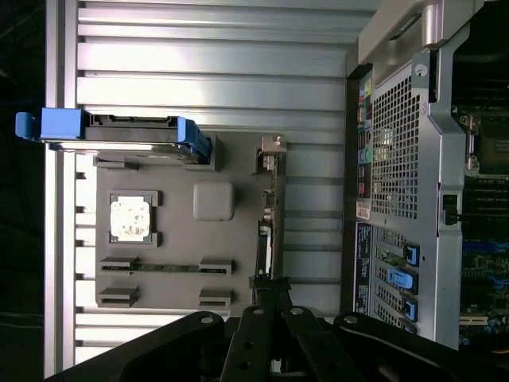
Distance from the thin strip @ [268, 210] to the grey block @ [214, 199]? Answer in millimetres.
85
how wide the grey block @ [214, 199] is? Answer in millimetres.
29
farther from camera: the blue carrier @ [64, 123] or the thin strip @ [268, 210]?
thin strip
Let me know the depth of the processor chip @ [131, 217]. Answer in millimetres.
348
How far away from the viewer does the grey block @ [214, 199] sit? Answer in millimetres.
224
